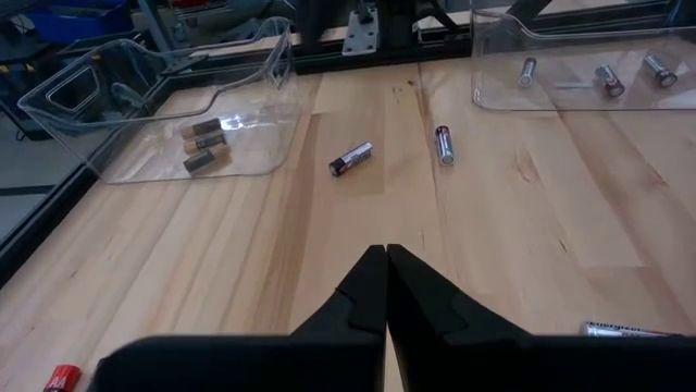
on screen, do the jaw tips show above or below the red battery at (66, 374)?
above
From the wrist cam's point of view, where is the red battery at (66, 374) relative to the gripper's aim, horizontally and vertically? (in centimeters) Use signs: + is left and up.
[19.9, -13.3]
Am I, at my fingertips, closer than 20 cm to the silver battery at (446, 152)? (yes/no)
no
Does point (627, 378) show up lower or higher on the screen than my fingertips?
lower
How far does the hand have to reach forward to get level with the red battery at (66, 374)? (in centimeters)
8.1
